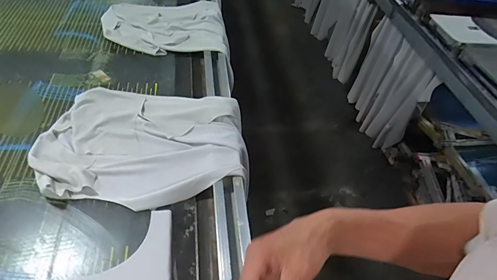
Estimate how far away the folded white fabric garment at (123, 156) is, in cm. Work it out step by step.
Endpoints: (28, 152), (248, 169)
Actual size ≈ 40.5 cm
Size in pixels = √((248 - 28)² + (169 - 152)²) = 221 px
Focal length ≈ 340 px
Distance from the camera = focal length · actual size / size in pixels = 340 · 40.5 / 221 = 62.3 cm
